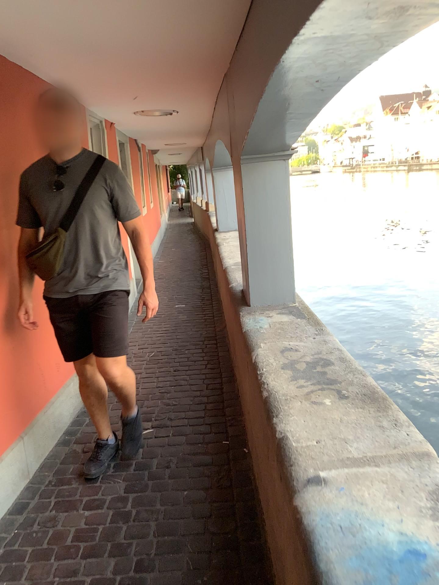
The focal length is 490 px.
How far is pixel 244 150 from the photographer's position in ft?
8.48

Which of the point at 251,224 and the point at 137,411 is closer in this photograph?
the point at 251,224

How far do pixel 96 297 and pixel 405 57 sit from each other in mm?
1522

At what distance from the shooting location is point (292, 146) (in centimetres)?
250

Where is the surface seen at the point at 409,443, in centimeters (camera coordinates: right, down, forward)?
(53, 43, 138)

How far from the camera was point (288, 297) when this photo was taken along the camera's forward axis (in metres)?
2.85

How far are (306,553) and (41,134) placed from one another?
2136 mm

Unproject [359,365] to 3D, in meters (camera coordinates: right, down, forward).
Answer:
(0.56, 0.30, 1.98)

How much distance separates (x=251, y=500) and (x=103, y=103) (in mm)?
2952

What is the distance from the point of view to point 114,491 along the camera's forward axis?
2.22 m

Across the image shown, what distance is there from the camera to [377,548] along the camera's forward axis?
998 mm

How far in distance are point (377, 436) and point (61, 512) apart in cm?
144

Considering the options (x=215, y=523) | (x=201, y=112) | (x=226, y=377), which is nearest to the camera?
(x=215, y=523)

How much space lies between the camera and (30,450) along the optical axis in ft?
7.76

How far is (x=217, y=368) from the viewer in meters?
3.51

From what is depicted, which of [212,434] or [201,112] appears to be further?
[201,112]

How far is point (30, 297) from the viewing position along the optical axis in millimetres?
2432

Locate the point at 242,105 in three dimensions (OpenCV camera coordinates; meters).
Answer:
(0.10, -0.80, 2.11)

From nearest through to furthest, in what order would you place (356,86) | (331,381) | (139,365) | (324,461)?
(324,461) → (356,86) → (331,381) → (139,365)

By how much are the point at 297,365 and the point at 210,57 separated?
1.52 m

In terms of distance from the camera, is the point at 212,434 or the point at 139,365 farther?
the point at 139,365

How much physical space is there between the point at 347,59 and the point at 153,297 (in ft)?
4.42

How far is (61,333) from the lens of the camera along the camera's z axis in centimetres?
224
